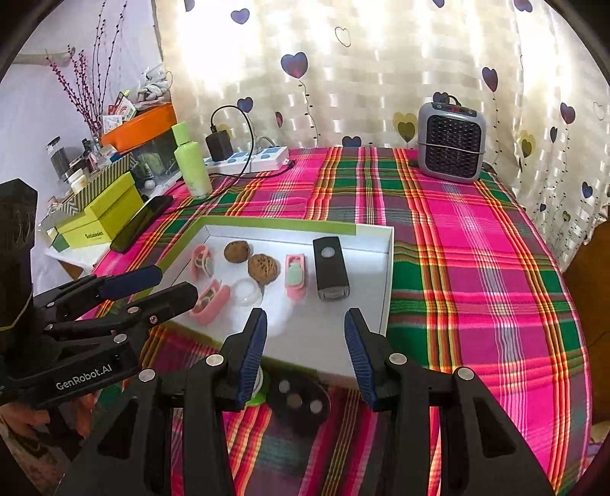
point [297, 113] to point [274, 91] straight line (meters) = 0.083
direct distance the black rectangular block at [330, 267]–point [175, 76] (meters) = 0.638
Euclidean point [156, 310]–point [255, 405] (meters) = 0.101
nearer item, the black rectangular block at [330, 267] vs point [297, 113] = black rectangular block at [330, 267]
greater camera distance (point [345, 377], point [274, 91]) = point [274, 91]
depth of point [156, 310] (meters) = 0.112
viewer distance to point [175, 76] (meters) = 0.412
